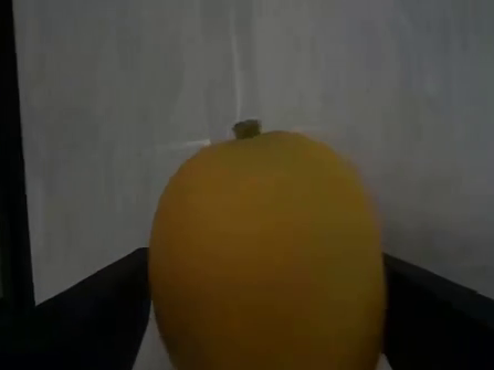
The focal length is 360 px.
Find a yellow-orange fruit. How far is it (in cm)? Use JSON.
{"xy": [266, 260], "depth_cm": 6.5}
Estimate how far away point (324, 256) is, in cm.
6.6
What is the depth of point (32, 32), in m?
0.14
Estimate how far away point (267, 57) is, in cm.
11.7
